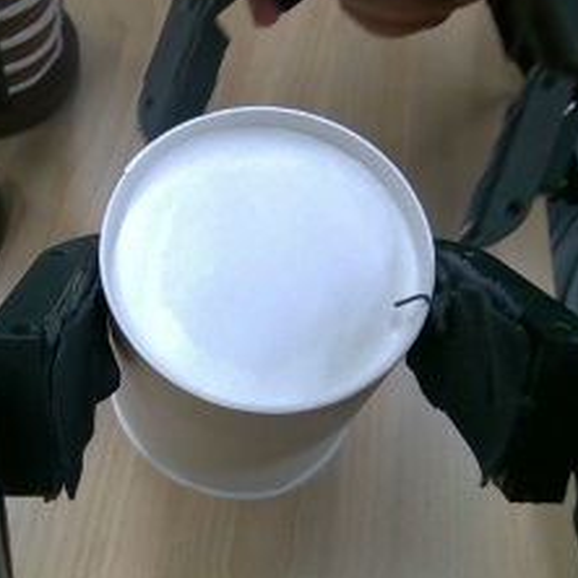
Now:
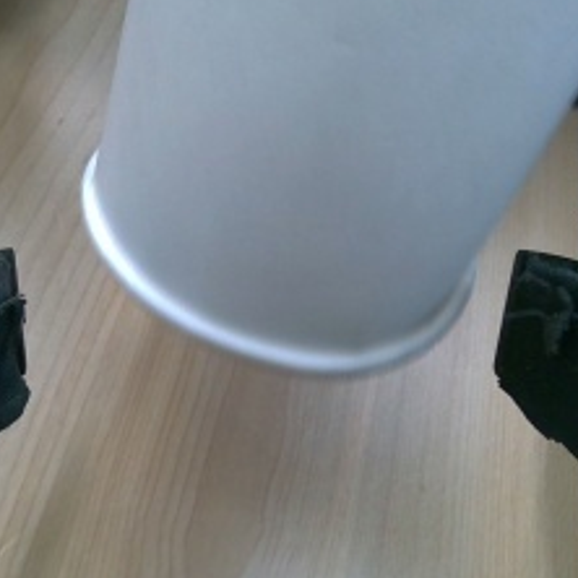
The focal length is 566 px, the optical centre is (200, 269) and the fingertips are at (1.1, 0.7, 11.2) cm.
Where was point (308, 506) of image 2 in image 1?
[330, 530]
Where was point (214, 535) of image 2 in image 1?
[253, 561]
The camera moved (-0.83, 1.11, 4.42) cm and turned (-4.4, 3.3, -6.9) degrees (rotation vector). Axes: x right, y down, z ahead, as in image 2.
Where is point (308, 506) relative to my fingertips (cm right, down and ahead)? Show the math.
Match in image 1: (330, 530)
Lens distortion: small
With the camera's turn undone = (330, 530) rotated by (4.4, -3.3, 6.9) degrees = (264, 488)
Shift in x = 264 - 308 = -44 px
Pixels from centre = 264 - 200 = 64 px
Depth = (focal length · move right - pixels from centre · move ahead) / shift = (566 · (-0.83) - 64 · 4.42) / (-44) = (-469.78 - 282.88) / (-44) = -752.66 / (-44) = 17.1 cm
Right of the camera = (x - centre x) · depth / focal length = (308 - 200) · 17.1 / 566 = 3.3 cm
Down from the camera = (y - centre y) · depth / focal length = (506 - 269) · 17.1 / 566 = 7.2 cm
From the fingertips = (right, down, depth) - fingertips = (3.3, 7.2, 17.1) - (1.1, 0.7, 11.2) = (2.2, 6.5, 5.9) cm
Is that point where the fingertips would close? no
